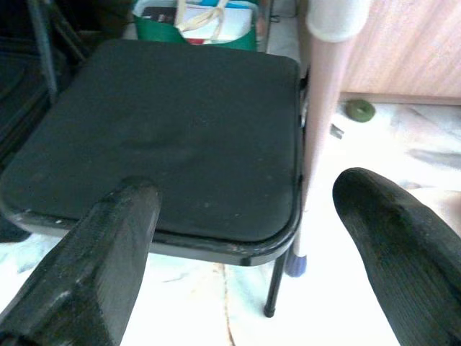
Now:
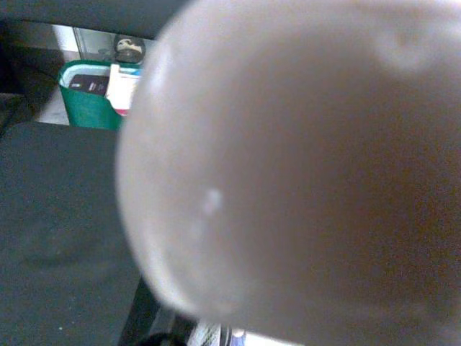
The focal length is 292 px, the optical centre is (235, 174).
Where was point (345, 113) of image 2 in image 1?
out of view
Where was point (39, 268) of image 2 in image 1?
[136, 151]
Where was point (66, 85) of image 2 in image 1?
[139, 15]
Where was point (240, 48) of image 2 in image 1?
out of view
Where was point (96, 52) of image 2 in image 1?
out of view
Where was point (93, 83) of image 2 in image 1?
[162, 15]
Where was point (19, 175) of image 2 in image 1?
[111, 81]
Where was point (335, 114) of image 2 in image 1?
out of view
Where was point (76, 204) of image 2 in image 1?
[161, 104]
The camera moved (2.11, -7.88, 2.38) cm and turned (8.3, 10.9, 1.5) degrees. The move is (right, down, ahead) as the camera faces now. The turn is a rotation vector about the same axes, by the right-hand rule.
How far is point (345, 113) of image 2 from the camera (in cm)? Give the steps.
Match in image 1: out of view, so can't triangulate
Estimated depth ~ 10.1 cm
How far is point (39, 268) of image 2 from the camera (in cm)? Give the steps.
Match in image 1: (136, 151)
Lens distortion: small
With the camera's turn undone = (136, 151) rotated by (-8.3, -10.9, -1.5) degrees = (69, 197)
Disparity in y = 197 - 268 = -71 px
Pixels from centre = 197 - 174 = 23 px
Depth = (focal length * move down - pixels from centre * move ahead) / disparity = (292 * (-7.88) - 23 * 2.38) / (-71) = (-2300.96 - 54.74) / (-71) = -2355.7 / (-71) = 33.2 cm
